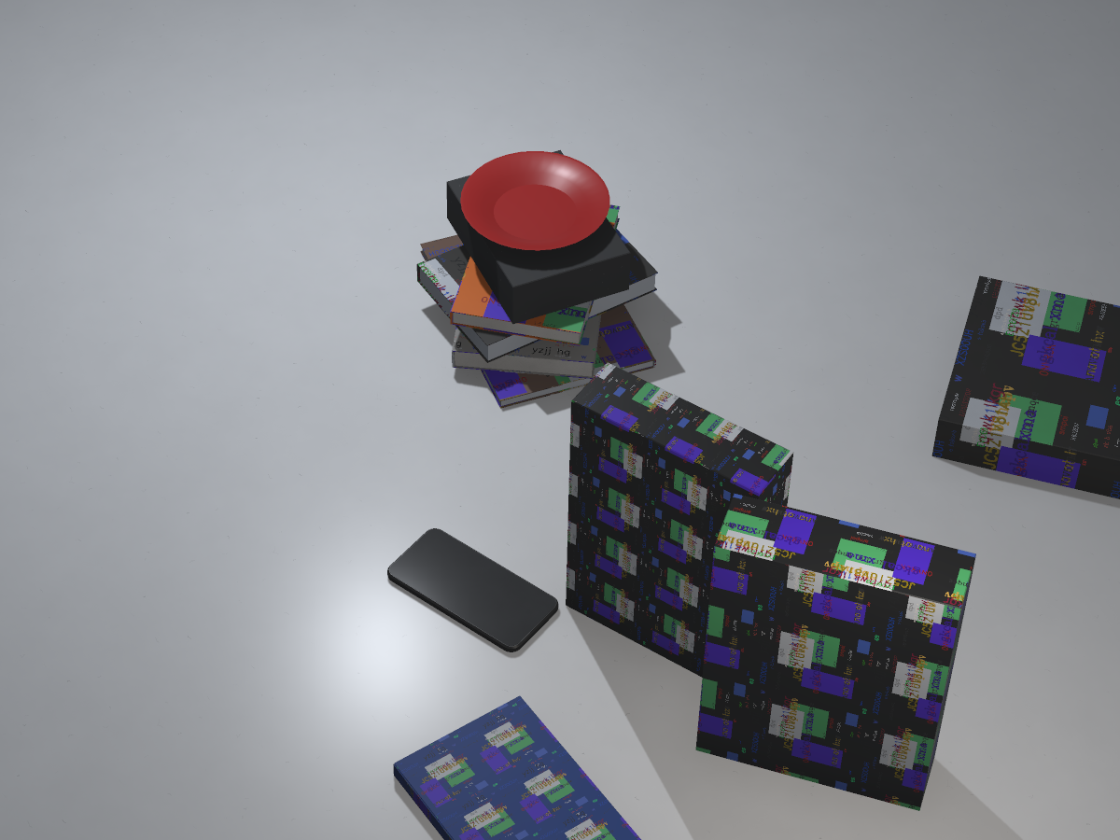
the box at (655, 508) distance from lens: 6.9ft
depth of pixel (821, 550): 6.5ft
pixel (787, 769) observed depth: 7.0ft
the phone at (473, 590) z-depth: 7.5ft
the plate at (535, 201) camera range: 8.1ft
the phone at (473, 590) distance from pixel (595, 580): 0.4ft
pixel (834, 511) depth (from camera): 7.7ft
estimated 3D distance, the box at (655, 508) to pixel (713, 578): 0.4ft
